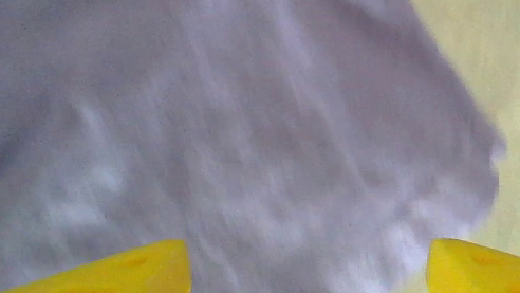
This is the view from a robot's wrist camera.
Please report the up or down distance, in the wrist camera image, between the gripper's pointing line and the shirt at (215, 81).

up by 1.4 centimetres

Tell me how far into the scene the shirt at (215, 81) sits, measured from the camera.

15.0 centimetres

To get my fingers lined up with the shirt at (215, 81), which way and how far do I move sideways?

left by 3.3 centimetres

